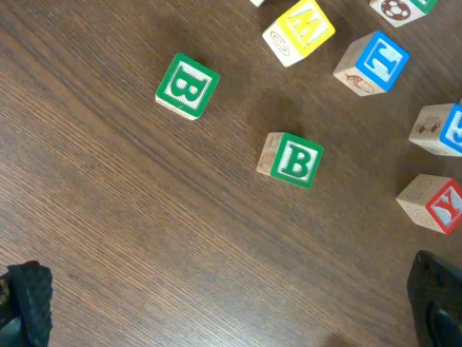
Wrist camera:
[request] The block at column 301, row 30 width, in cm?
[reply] Approximately 3.9 cm.
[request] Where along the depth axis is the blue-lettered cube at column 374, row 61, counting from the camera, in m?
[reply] Maybe 0.225 m.
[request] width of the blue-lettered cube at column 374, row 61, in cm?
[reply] Just about 3.9 cm.
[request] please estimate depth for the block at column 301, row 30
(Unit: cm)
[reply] 21.6 cm from the camera.
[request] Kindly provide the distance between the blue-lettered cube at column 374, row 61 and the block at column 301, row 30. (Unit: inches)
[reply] Best guess: 2.1 in.
